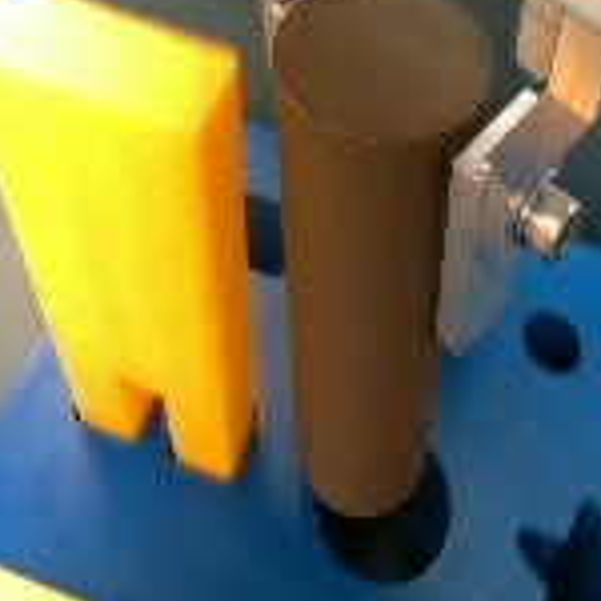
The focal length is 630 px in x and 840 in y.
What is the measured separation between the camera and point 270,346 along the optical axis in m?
0.220

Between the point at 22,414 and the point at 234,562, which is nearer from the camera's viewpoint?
the point at 234,562

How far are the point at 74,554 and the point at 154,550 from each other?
0.88 inches

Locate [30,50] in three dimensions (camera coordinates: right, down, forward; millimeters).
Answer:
(-51, -36, 127)

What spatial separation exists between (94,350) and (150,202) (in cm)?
5.7

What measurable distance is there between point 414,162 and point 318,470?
0.291 ft

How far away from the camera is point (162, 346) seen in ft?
0.540

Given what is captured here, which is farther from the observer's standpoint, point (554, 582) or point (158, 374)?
point (554, 582)

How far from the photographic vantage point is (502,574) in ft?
0.592

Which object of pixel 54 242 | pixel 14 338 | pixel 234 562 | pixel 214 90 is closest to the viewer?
pixel 214 90

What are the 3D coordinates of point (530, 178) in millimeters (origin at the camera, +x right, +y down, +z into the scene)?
(40, -16, 105)

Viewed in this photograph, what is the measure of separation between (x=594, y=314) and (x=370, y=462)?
120mm

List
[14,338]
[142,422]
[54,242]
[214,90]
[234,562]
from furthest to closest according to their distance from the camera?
[14,338] > [142,422] > [234,562] > [54,242] > [214,90]

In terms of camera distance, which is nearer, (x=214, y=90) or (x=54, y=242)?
(x=214, y=90)

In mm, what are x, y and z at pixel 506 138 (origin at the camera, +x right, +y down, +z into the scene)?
(36, -21, 108)

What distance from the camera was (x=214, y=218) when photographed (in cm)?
13.7

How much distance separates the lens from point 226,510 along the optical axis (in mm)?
190

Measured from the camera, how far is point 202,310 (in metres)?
0.151

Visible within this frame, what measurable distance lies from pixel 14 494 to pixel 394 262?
0.441 ft

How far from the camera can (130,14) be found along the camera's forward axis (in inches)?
13.69

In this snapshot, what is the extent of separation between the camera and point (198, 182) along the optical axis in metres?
0.128

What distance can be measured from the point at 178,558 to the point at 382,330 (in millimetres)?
89

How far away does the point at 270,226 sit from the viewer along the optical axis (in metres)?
0.262
